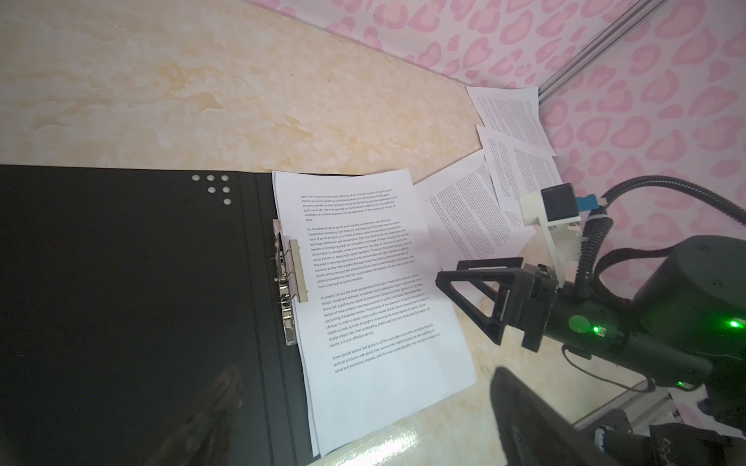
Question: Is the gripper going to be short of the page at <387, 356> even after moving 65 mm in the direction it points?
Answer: Yes

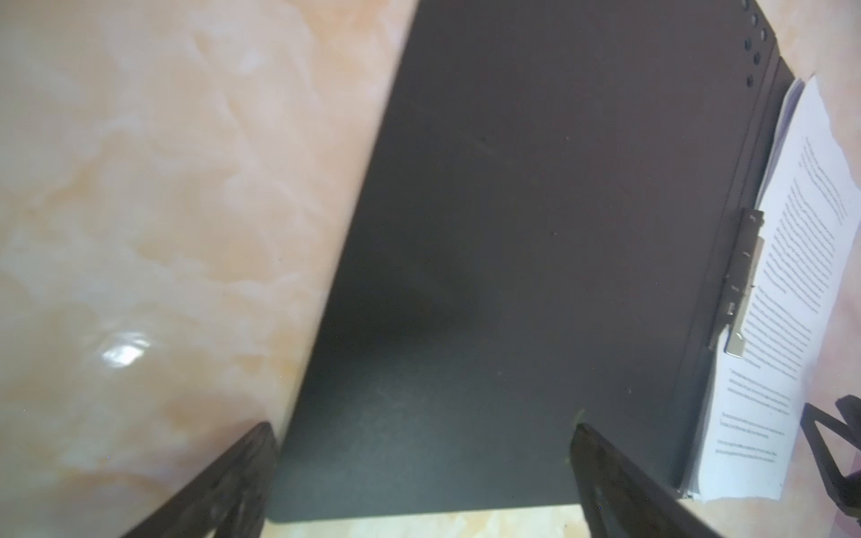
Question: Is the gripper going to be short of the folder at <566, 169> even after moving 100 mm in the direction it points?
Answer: No

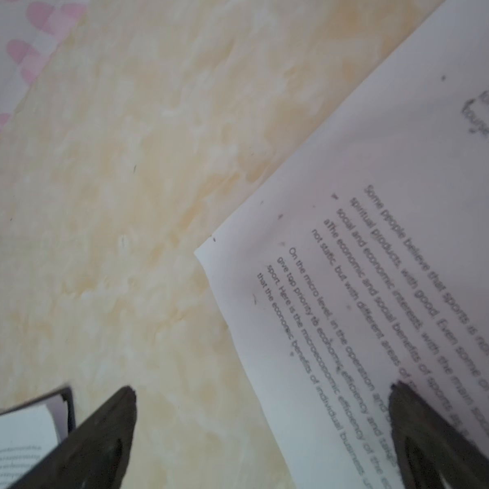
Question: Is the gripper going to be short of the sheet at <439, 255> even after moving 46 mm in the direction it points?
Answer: No

